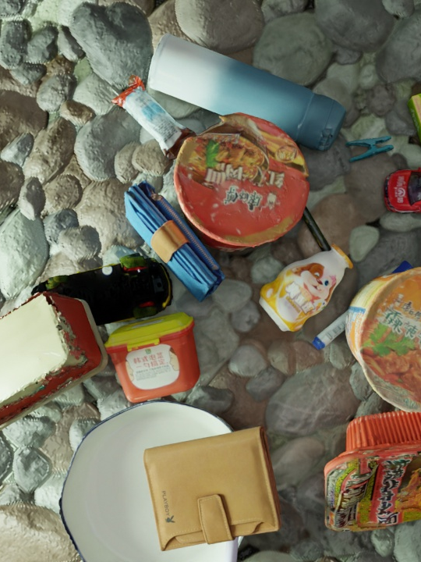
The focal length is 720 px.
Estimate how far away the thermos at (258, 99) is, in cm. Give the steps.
Edge pixels: (152, 57), (340, 129)
Real size parallel to the image plane ≈ 22.8 cm
Size in the image = √((340 − 152)² + (129 − 57)²) = 201 px
Distance from the camera = focal length × real size / size in the image = 720 × 22.8 / 201 = 81.7 cm
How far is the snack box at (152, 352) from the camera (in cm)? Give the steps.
Edge pixels: (104, 345), (194, 324)
Real size parallel to the image plane ≈ 10.0 cm
Size in the image = √((194 − 104)² + (345 − 324)²) = 92 px
Distance from the camera = focal length × real size / size in the image = 720 × 10.0 / 92 = 78.3 cm
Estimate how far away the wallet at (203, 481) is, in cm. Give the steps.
Edge pixels: (151, 500), (274, 475)
Real size parallel to the image plane ≈ 13.0 cm
Size in the image = √((274 − 151)² + (500 − 475)²) = 126 px
Distance from the camera = focal length × real size / size in the image = 720 × 13.0 / 126 = 74.3 cm
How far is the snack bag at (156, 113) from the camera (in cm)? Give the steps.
Edge pixels: (125, 89), (181, 145)
Real size parallel to the image plane ≈ 9.1 cm
Size in the image = √((181 − 125)² + (145 − 89)²) = 79 px
Distance from the camera = focal length × real size / size in the image = 720 × 9.1 / 79 = 82.9 cm
